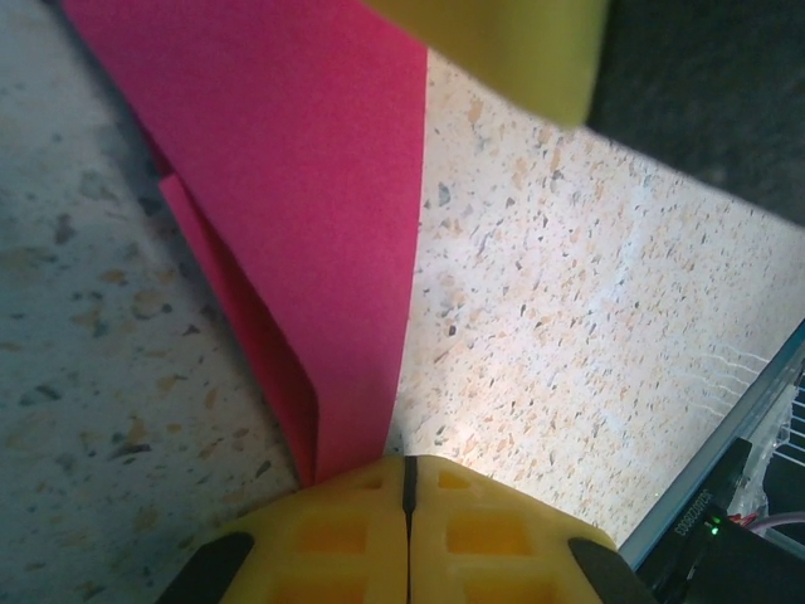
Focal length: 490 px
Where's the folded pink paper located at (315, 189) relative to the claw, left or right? left
